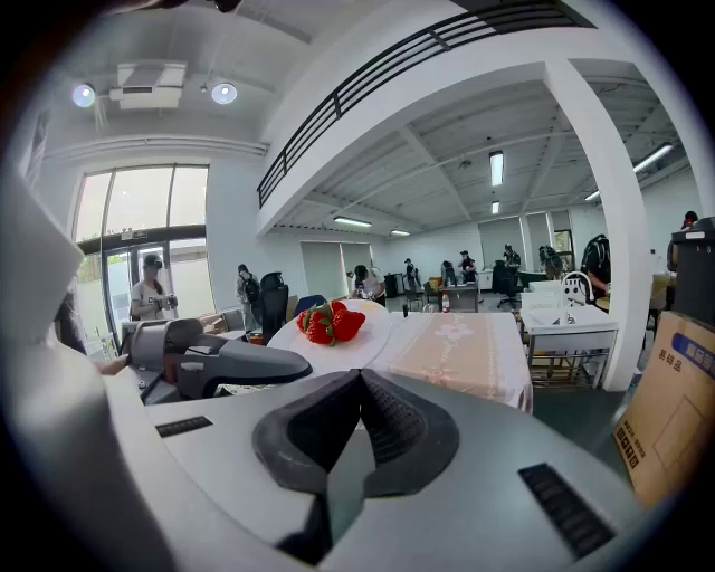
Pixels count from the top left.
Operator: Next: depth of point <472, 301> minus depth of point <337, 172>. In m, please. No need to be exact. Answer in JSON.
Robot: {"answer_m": 0.9}
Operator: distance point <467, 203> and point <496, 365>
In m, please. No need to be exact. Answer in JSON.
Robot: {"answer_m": 5.1}
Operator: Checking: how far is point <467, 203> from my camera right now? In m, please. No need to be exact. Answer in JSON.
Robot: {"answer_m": 4.0}
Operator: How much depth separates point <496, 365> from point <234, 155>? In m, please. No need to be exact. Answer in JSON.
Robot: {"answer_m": 2.8}
